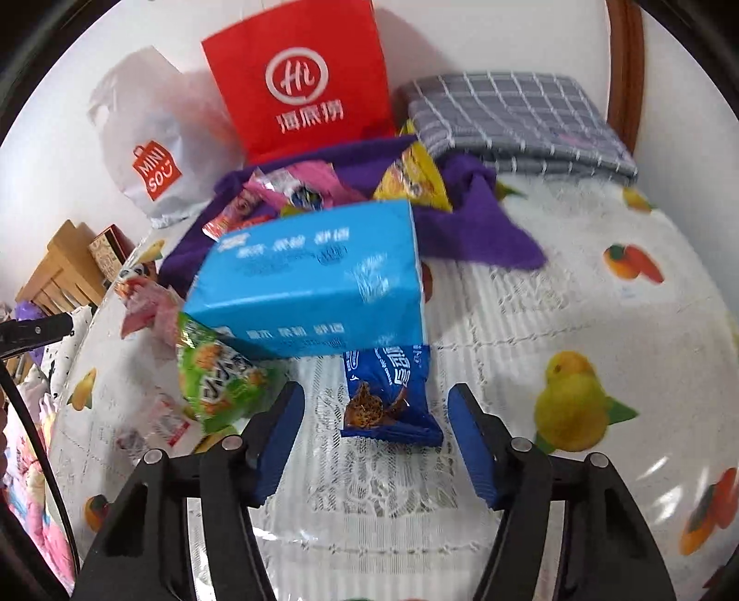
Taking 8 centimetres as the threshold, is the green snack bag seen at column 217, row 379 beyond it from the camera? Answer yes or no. yes
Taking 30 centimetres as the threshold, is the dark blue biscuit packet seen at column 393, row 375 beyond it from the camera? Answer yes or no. no
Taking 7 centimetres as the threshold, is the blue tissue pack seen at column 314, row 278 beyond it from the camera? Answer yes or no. yes
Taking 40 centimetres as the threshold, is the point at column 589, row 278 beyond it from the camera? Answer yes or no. no
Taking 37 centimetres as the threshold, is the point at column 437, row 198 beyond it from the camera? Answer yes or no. no
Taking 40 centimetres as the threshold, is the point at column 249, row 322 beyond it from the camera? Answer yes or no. no
